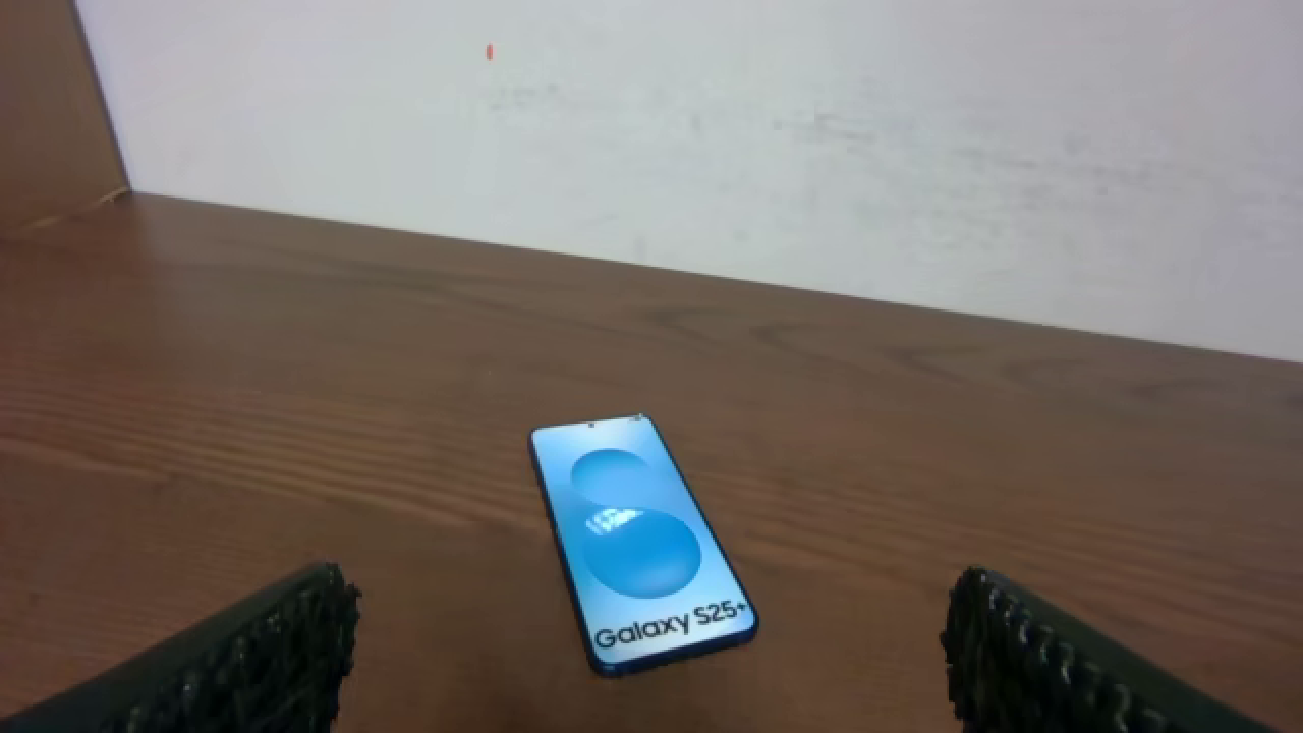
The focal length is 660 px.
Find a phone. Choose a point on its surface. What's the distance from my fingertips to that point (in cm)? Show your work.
Where the fingertips would meet: pixel (649, 601), depth ≈ 9.5 cm
Phone: pixel (658, 593), depth ≈ 29.1 cm
Ahead = object depth − fingertip depth = 29.1 − 9.5 = 19.6 cm
Right of the fingertips ≈ 0.2 cm
Down from the fingertips ≈ 6.6 cm
Total distance = √(ahead² + right² + down²) = √(19.6² + 0.2² + 6.6²) = 20.7 cm
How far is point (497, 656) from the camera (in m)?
0.265
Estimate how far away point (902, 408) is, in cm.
45.8
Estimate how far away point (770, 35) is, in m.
0.505
